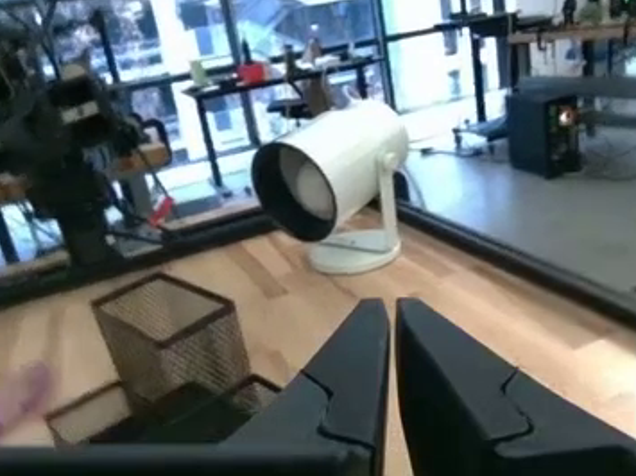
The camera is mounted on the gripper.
EE-frame vertical error the organizer at [171, 357] = 12.8 cm down
the organizer at [171, 357] lateral position vs fingertips = 11.0 cm left
the organizer at [171, 357] forward separation from the gripper tips along the gripper's pointing direction = 18.8 cm
